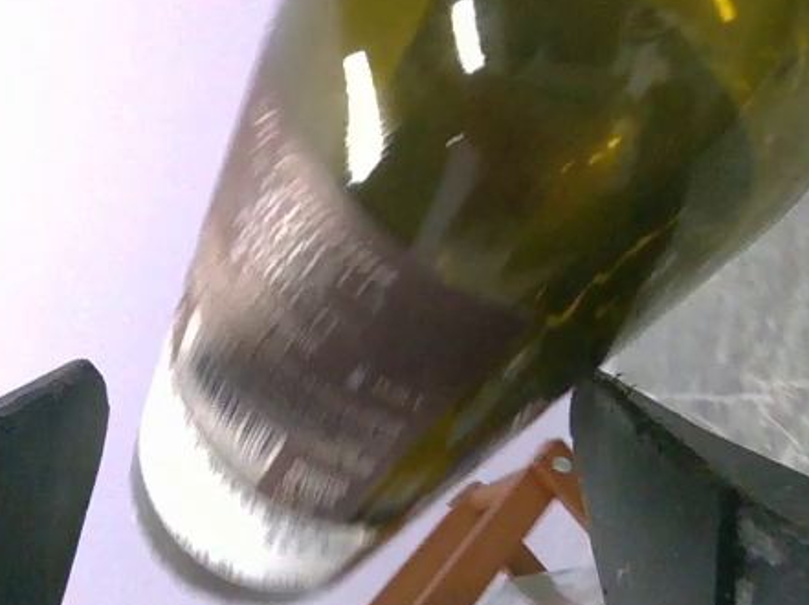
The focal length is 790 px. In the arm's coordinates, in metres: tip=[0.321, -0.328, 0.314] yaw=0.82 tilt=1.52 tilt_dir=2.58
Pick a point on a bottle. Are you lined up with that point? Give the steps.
Bottle: pixel (477, 208)
Spot straight below the gripper: (338, 378)
Offset right in the image ≈ 0.060 m
Offset up in the image ≈ 0.000 m
Image right, in the arm's axes = (cos(yaw), sin(yaw)) = (cos(0.82), sin(0.82)) = (0.682, 0.731)
Image up, in the arm's axes = (-sin(yaw), cos(yaw)) = (-0.731, 0.682)
Move = offset right * image right + offset up * image up = 0.060 * (0.682, 0.731) + 0.000 * (-0.731, 0.682) = (0.041, 0.044) m
New position = tip + move = (0.321, -0.328) + (0.041, 0.044) = (0.362, -0.284) m
Length of the move = sqrt(0.041^2 + 0.044^2) = 0.060 m
Lined up (within 0.02 m)? 0.060 >= 0.02, so no
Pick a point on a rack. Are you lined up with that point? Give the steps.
Rack: pixel (457, 576)
Spot straight below the gripper: (338, 378)
Offset right in the image ≈ -0.212 m (measured parallel to the ground, though from here the point appears right of the landing spot)
Offset up in the image ≈ -0.004 m
Image right, in the arm's axes = (cos(yaw), sin(yaw)) = (cos(0.82), sin(0.82)) = (0.682, 0.731)
Image up, in the arm's axes = (-sin(yaw), cos(yaw)) = (-0.731, 0.682)
Move = offset right * image right + offset up * image up = -0.212 * (0.682, 0.731) + (-0.004) * (-0.731, 0.682) = (-0.142, -0.158) m
New position = tip + move = (0.321, -0.328) + (-0.142, -0.158) = (0.179, -0.486) m
Length of the move = sqrt((-0.142)^2 + (-0.158)^2) = 0.212 m
Lined up (within 0.02 m)? 0.212 >= 0.02, so no
